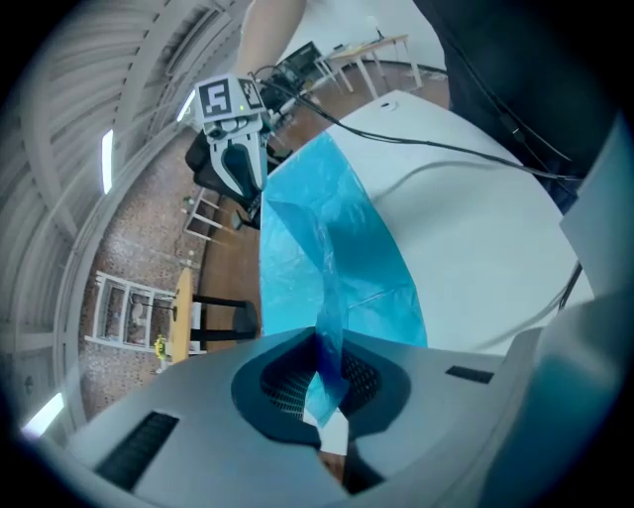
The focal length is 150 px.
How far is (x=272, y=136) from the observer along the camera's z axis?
3.238 metres

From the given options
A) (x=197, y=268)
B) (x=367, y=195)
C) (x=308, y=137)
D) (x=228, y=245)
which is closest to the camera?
(x=367, y=195)

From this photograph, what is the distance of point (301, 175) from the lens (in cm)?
41.5

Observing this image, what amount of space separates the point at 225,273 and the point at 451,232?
269.9 cm

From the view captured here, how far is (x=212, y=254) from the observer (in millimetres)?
2945

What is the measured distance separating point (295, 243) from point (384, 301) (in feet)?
0.718

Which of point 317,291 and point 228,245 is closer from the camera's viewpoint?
point 317,291

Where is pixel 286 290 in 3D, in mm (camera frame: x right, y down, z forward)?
(-57, 85, 309)

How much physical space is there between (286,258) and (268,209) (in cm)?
20.7

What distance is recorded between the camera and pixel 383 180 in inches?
10.03

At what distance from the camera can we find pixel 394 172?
246 mm

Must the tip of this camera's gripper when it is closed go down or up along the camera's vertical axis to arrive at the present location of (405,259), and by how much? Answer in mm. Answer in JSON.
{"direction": "up", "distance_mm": 40}

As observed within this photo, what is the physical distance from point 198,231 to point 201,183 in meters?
3.176

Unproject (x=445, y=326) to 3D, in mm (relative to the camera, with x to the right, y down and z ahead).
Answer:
(165, 96, 139)

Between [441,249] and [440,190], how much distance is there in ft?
0.334

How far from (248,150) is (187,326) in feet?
3.827

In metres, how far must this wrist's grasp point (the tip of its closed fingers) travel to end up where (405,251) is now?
0.164

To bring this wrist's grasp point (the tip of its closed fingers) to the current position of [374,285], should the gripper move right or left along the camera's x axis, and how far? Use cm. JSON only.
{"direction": "right", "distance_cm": 8.4}

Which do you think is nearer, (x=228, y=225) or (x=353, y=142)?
(x=353, y=142)

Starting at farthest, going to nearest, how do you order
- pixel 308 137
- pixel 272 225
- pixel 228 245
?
pixel 228 245 → pixel 308 137 → pixel 272 225

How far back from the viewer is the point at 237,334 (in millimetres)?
1261

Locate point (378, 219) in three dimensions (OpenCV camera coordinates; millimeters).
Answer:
(111, -52, 240)

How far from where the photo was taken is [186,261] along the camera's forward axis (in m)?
2.807

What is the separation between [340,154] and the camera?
0.347 meters

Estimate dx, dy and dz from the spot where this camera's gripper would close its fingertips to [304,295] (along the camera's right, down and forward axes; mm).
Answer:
(-25, 33, 169)

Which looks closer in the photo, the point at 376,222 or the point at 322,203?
the point at 376,222

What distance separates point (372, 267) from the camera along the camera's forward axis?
0.728 ft
